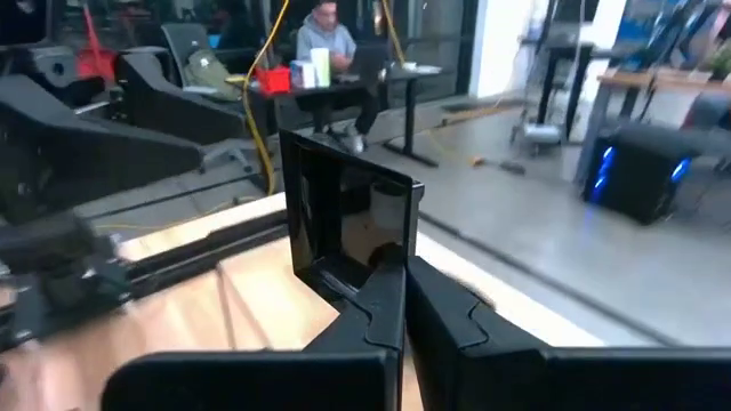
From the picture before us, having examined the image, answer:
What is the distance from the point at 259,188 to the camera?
2805 millimetres

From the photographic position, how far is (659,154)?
7.173 feet

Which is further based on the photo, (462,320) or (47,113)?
(47,113)

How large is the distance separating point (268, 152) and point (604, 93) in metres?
2.448

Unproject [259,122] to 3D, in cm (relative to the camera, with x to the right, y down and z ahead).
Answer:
(-78.2, -57.6, 257.1)

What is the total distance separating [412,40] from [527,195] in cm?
280.5

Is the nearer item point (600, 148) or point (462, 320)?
point (462, 320)

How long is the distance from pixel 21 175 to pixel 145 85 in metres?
0.082

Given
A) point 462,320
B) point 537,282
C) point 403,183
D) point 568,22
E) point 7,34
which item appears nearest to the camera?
point 462,320

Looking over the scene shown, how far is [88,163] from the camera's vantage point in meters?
0.159

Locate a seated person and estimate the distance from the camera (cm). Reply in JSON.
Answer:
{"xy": [326, 51], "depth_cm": 229.9}

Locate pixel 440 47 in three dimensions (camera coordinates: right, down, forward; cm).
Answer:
(90.2, -209.7, 489.1)

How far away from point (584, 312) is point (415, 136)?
2611 millimetres

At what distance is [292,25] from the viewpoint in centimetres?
292.3

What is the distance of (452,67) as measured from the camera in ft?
16.965

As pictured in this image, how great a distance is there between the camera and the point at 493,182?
115.91 inches

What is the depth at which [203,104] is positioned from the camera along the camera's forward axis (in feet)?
0.696

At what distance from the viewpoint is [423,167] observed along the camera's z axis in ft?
10.520
